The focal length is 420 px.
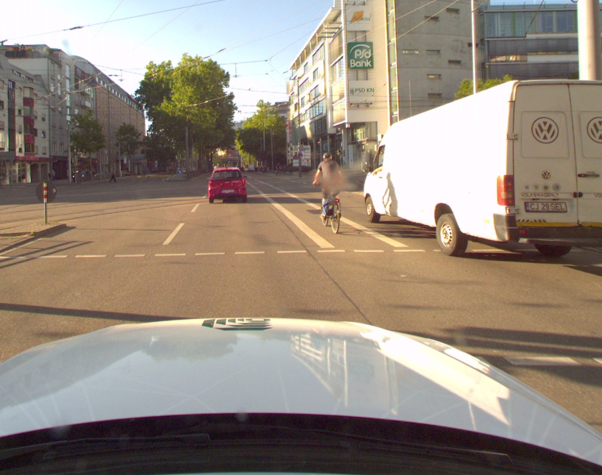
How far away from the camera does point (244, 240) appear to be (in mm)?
8151

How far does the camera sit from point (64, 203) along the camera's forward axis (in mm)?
18154

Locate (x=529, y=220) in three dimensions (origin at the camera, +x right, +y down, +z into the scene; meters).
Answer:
(2.63, -0.25, 5.51)

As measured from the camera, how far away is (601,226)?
5944mm

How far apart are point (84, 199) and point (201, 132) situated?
35620 mm

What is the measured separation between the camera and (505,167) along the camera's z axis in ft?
19.1

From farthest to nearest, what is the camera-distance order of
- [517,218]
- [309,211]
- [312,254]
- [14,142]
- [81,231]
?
[14,142]
[309,211]
[81,231]
[312,254]
[517,218]

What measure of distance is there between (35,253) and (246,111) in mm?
23479

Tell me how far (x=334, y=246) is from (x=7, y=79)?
61581mm

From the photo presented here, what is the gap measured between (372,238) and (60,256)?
227 inches

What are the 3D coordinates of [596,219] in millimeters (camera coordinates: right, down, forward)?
(3598, -292, 5956)

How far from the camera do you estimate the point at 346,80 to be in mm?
56368

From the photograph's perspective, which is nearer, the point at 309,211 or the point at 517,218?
the point at 517,218

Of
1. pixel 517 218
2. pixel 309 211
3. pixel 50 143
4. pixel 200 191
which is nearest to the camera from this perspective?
pixel 517 218

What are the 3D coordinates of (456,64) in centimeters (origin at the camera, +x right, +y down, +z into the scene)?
(1960, -2201, 5467)

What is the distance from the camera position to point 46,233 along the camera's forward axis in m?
8.77

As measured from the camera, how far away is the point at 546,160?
18.9ft

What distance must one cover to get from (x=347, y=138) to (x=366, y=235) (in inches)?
2366

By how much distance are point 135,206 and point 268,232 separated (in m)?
8.73

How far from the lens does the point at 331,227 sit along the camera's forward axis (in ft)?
32.1

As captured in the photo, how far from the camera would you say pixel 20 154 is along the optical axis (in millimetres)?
53817

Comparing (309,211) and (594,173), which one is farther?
(309,211)

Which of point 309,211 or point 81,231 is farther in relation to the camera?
point 309,211
